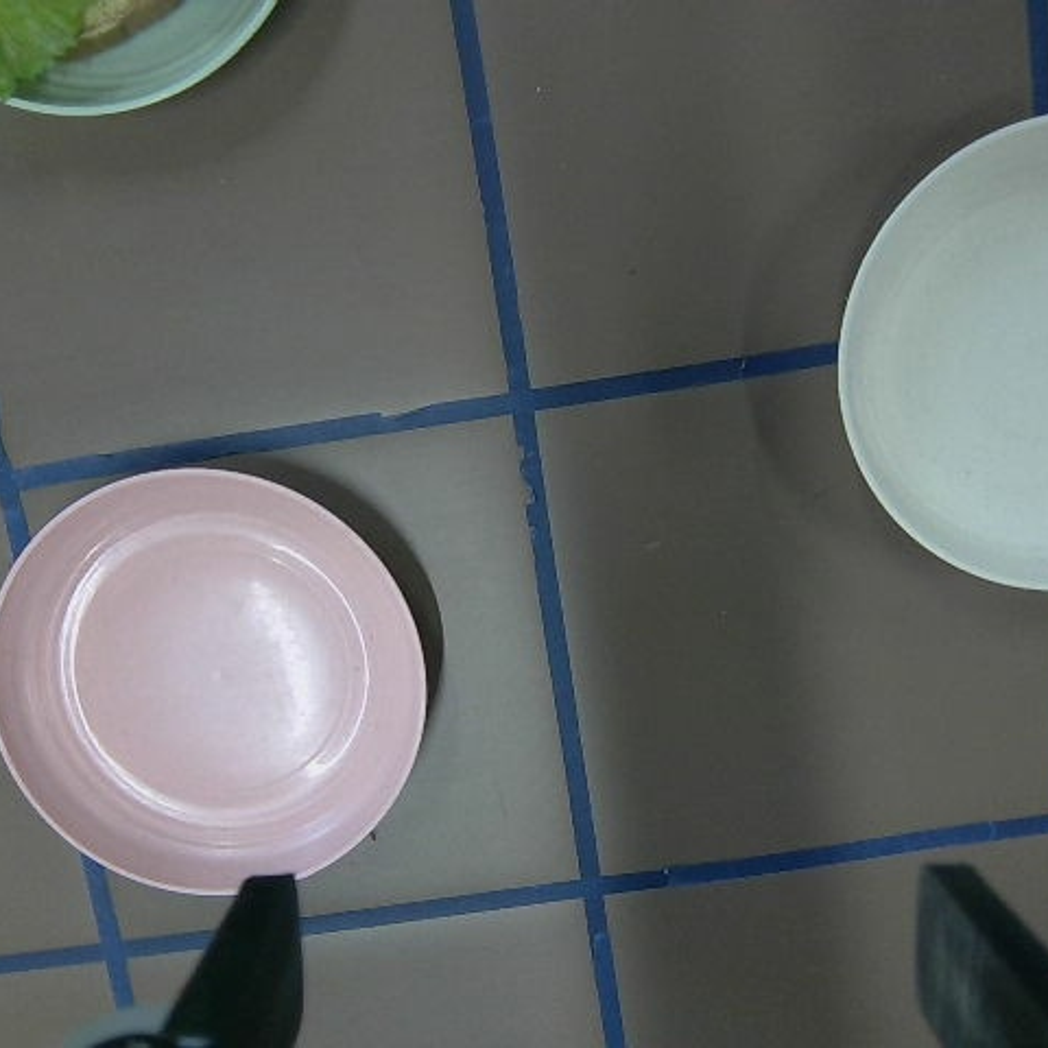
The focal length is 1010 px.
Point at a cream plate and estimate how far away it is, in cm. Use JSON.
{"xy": [1029, 352], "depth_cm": 45.4}
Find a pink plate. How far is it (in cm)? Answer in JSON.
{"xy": [208, 677], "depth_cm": 48.9}
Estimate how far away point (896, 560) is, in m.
0.474
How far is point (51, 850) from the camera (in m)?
0.505
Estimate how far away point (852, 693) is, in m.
0.485
